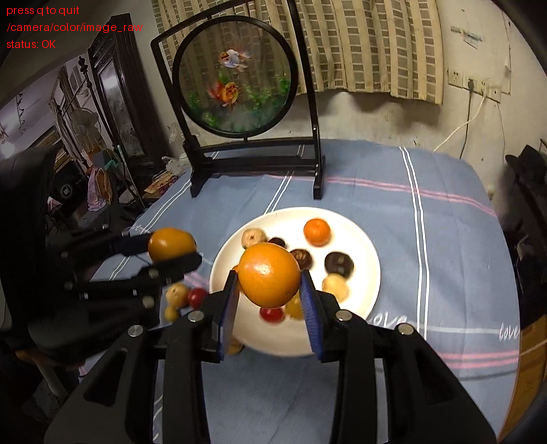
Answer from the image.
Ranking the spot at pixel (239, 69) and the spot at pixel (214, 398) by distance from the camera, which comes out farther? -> the spot at pixel (239, 69)
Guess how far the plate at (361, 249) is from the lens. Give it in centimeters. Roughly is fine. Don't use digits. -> thirty centimetres
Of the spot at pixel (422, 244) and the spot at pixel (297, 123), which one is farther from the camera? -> the spot at pixel (297, 123)
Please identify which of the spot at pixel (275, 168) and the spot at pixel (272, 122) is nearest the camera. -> the spot at pixel (272, 122)
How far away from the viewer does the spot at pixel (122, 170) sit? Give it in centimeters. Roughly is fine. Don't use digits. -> one hundred sixty-five centimetres
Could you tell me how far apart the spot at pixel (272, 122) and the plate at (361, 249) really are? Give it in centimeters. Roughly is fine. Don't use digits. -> thirty-two centimetres
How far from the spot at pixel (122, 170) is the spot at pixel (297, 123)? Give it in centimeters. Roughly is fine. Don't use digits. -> one hundred seventy-two centimetres
